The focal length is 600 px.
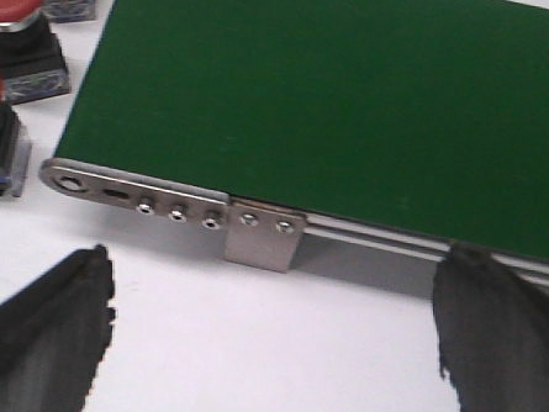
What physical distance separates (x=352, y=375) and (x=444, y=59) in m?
0.16

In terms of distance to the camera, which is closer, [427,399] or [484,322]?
[484,322]

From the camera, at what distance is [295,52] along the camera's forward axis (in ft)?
0.96

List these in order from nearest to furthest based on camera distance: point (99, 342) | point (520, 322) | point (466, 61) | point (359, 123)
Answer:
1. point (520, 322)
2. point (99, 342)
3. point (359, 123)
4. point (466, 61)

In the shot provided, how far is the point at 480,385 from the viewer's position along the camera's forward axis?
0.350ft

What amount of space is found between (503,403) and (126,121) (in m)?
0.21

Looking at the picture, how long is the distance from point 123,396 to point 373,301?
130 millimetres

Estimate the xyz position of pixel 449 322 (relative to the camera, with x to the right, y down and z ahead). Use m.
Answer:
(0.034, 0.022, 0.120)

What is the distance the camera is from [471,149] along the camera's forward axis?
0.924 feet

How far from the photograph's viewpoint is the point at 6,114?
0.29 m

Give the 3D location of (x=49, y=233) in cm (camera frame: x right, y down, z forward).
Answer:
(-11.4, 1.4, 31.3)

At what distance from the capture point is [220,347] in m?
0.30

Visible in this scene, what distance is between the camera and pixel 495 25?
1.040 ft

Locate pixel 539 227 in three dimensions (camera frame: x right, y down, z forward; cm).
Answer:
(11.6, 0.9, 26.9)

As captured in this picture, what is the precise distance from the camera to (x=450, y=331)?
0.391 feet

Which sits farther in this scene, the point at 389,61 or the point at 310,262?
the point at 310,262

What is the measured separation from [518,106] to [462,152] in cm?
4.4

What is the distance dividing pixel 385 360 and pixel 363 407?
0.082ft

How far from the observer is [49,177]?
0.26 meters

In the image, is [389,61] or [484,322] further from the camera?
[389,61]

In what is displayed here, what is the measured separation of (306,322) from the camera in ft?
1.02

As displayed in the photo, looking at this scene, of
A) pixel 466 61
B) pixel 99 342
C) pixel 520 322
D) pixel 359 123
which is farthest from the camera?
pixel 466 61

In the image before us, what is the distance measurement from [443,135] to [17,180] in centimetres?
21.3
